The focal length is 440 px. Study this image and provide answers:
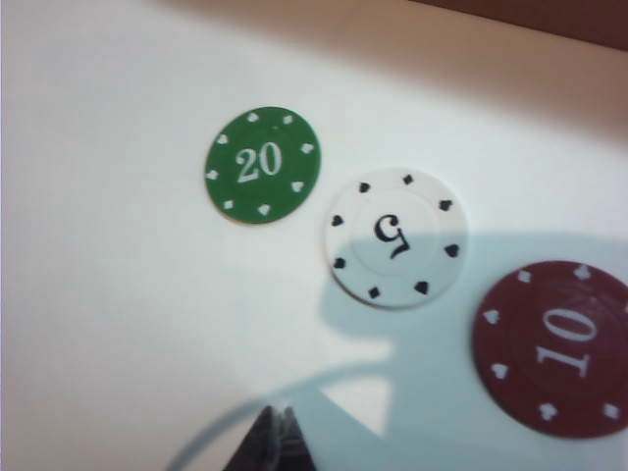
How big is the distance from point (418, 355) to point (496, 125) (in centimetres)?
6.6

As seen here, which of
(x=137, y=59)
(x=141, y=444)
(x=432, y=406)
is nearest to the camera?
(x=432, y=406)

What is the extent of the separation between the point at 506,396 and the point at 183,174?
11.6 cm

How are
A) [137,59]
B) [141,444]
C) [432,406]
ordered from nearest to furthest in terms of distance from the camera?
[432,406] < [141,444] < [137,59]

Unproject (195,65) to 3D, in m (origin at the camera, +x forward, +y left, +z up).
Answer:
(0.160, 0.044, 0.060)

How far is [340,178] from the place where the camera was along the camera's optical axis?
0.435 feet

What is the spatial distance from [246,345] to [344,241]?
0.134ft

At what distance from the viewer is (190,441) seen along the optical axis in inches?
4.93

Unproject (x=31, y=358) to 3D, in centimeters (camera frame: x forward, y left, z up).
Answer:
(14.9, 9.6, -4.1)

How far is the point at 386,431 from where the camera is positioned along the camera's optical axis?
0.364ft

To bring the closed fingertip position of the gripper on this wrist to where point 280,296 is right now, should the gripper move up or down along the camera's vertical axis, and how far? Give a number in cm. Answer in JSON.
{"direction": "up", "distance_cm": 1.9}

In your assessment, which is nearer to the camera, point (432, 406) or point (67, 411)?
point (432, 406)

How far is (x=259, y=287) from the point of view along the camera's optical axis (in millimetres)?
131

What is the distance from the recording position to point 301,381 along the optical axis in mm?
120

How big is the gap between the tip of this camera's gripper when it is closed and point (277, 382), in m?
0.027

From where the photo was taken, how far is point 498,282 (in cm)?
11.1

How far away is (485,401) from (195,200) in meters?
0.102

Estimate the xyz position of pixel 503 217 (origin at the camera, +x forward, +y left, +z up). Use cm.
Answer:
(11.6, -4.8, 0.4)

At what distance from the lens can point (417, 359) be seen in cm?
11.3

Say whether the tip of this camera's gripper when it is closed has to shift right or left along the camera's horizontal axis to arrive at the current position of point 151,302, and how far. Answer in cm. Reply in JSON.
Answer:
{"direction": "left", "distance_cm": 4.4}

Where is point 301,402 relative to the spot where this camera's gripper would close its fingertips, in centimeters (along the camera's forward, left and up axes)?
(2.3, -0.4, -0.8)

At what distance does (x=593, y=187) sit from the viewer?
0.111 m

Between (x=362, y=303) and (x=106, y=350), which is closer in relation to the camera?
(x=362, y=303)

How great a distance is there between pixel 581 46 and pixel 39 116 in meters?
0.191

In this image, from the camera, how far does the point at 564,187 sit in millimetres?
113

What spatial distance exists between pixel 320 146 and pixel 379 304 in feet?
0.169

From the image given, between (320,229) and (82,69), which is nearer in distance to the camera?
(320,229)
